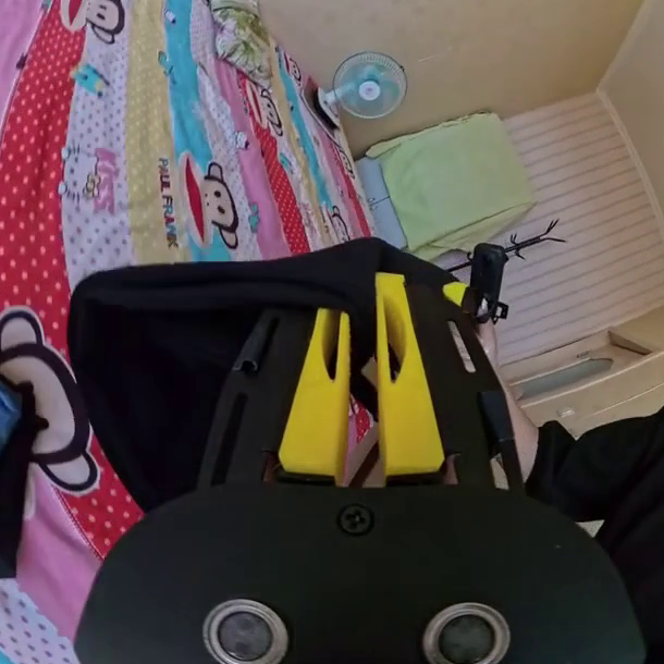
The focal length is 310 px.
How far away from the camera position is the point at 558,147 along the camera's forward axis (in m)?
2.022

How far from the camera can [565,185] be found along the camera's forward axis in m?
2.076

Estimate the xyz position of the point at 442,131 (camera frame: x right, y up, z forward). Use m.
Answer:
(0.922, 1.696, 2.125)

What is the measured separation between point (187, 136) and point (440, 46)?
1.784 metres

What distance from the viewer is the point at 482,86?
1695 millimetres

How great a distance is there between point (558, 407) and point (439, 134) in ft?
7.761

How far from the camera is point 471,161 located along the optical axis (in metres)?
2.113

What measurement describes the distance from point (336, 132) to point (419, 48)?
781 mm

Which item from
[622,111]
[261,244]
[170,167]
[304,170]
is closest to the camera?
[170,167]

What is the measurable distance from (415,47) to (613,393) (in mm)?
2559

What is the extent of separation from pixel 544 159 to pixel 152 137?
3.096 m

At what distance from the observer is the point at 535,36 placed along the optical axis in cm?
111.3

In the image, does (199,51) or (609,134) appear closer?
(199,51)

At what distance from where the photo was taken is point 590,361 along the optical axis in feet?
7.111

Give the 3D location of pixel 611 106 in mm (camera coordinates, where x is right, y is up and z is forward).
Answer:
(2748, 2144, 1632)

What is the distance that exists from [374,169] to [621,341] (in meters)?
2.809

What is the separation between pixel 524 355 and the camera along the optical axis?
8.553ft

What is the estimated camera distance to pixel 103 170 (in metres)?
0.379

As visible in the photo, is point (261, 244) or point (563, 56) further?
point (563, 56)

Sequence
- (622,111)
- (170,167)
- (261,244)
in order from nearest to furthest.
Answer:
1. (170,167)
2. (261,244)
3. (622,111)

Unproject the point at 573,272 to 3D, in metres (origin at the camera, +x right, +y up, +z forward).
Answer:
(2.226, 0.477, 2.243)

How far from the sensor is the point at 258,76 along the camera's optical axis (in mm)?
861

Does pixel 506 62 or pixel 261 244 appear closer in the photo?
pixel 261 244
